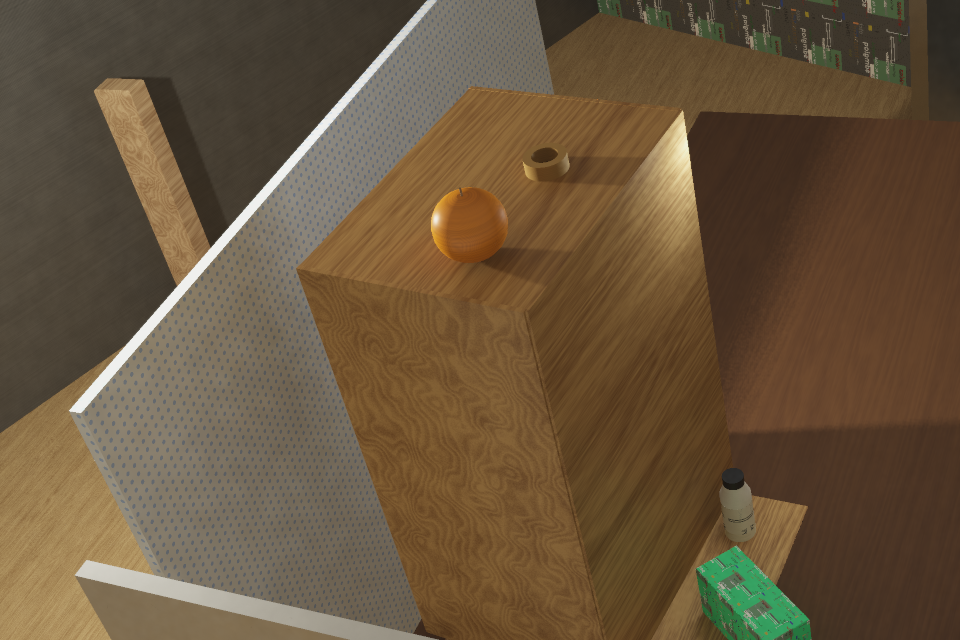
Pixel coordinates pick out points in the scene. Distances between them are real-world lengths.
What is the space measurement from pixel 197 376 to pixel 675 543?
709 millimetres

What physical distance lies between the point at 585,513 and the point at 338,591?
90.3cm

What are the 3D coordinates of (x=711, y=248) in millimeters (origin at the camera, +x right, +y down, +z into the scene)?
(413, -128, 2556)

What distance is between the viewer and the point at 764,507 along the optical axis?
6.736 feet

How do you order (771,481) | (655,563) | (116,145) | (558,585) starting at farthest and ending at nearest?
(116,145) > (771,481) > (655,563) > (558,585)

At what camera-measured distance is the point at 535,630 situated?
185.2 cm

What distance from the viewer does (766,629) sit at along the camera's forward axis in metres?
1.78

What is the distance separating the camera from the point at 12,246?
3.85 m

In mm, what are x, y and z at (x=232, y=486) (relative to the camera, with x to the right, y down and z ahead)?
(-370, 249, 2145)

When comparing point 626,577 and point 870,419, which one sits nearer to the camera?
point 626,577

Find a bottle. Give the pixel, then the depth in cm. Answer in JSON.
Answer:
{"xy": [737, 506], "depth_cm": 196.8}

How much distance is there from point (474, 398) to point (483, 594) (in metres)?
0.38

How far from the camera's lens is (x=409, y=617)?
8.879ft

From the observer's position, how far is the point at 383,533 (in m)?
2.58

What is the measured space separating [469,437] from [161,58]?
263.9cm

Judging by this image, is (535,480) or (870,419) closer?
(535,480)

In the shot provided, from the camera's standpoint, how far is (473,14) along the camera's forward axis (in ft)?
8.82

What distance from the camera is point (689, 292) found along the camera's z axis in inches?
71.65
